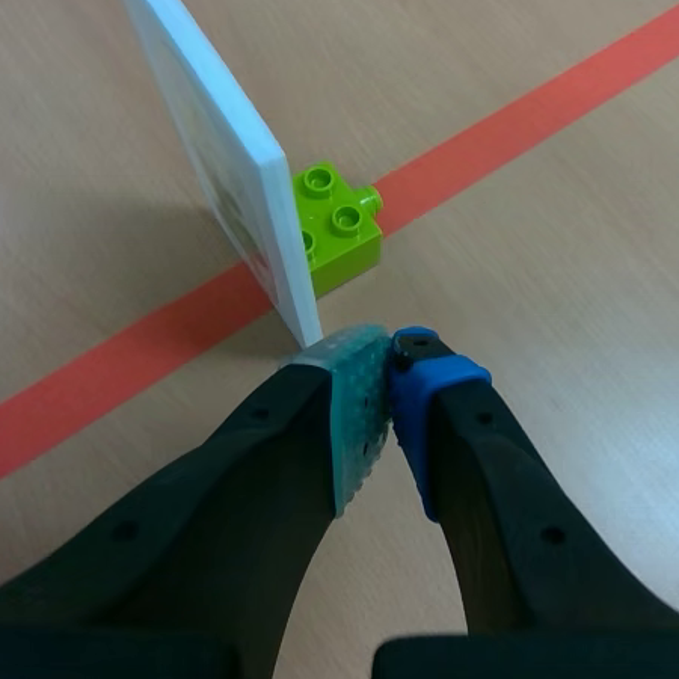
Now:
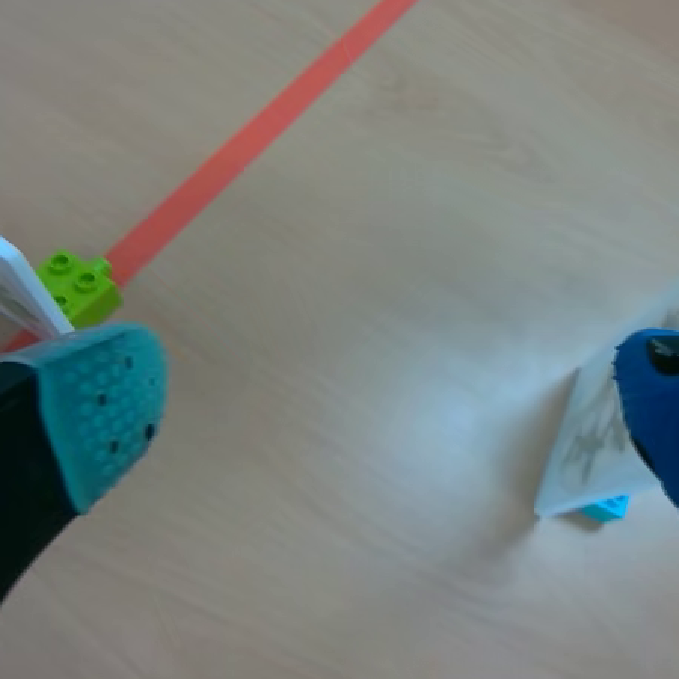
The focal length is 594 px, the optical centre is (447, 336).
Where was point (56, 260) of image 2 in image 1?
[314, 175]
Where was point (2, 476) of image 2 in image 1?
on the gripper
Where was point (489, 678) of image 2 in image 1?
out of view
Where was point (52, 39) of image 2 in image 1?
out of view
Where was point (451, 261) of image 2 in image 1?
out of view
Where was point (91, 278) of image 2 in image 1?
[354, 217]
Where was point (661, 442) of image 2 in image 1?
on the gripper
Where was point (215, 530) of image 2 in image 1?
hidden
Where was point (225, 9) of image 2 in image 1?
out of view
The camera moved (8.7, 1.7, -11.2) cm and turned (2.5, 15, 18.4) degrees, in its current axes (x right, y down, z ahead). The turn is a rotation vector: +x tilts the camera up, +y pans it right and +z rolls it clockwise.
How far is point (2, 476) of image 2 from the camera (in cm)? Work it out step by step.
In image 1: it moves with the camera, so can't triangulate
Depth by eye ≈ 7.6 cm
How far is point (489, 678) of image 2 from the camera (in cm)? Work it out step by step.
In image 1: out of view, so can't triangulate
Depth by eye ≈ 26.5 cm
